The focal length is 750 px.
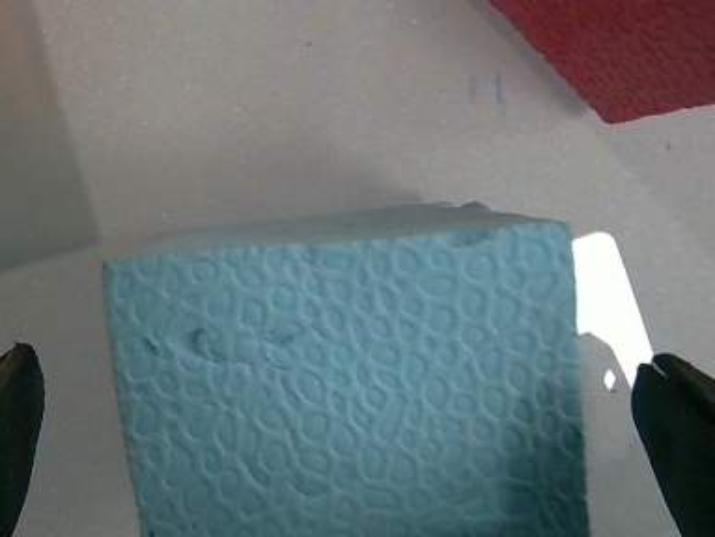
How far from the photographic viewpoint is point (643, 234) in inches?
6.60

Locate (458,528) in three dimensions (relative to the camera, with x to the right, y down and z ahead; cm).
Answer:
(1.2, 3.2, 9.7)

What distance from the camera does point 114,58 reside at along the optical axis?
152mm

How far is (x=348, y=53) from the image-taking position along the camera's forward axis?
0.157 metres

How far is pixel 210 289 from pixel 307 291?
12 millimetres

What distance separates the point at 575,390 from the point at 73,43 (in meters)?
0.120

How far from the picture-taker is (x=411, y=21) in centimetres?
15.8

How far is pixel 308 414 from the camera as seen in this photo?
0.094m

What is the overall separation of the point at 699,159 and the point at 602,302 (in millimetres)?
37

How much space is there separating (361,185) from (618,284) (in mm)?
59

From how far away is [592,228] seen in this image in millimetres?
166

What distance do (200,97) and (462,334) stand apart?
0.286 ft

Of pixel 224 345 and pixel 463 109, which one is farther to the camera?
pixel 463 109

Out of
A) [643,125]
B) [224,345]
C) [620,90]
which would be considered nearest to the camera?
[224,345]

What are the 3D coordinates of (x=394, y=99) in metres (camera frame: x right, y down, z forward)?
(0.008, -0.036, 0.159)

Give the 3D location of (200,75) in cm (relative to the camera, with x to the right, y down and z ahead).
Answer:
(-3.3, -4.1, 15.4)

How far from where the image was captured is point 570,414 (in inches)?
3.83

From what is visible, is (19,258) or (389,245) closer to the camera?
(389,245)

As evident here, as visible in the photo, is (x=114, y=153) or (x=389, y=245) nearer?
(x=389, y=245)

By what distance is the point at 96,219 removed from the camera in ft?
0.505

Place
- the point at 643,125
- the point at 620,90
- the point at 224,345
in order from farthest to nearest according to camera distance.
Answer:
the point at 643,125, the point at 620,90, the point at 224,345

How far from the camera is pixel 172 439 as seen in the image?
0.092 metres

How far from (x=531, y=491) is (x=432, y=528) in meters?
0.013
